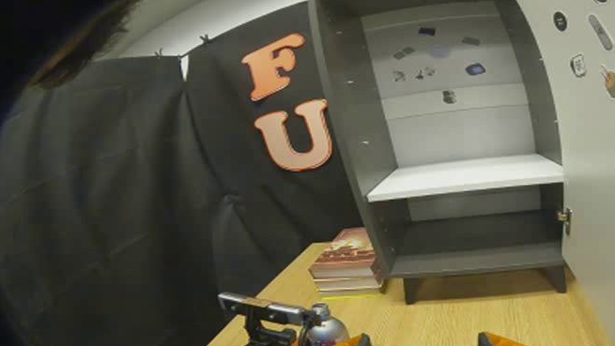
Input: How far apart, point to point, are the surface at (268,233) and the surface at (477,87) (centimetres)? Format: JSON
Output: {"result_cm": 94.4}
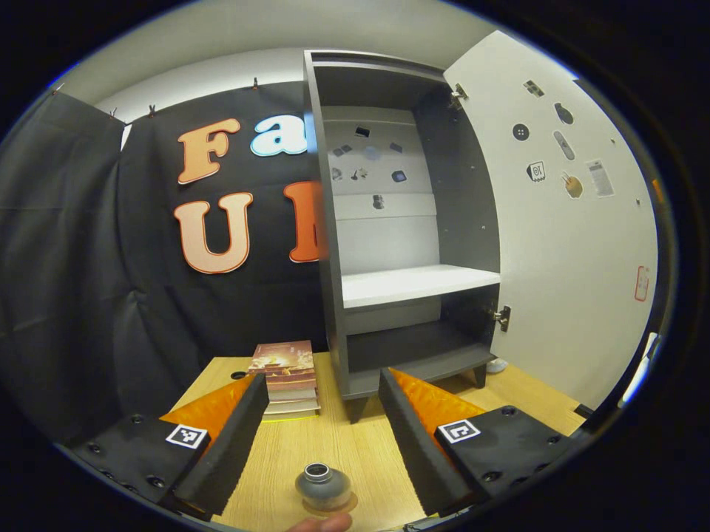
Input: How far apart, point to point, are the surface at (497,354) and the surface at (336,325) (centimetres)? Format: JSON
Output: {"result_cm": 37.9}
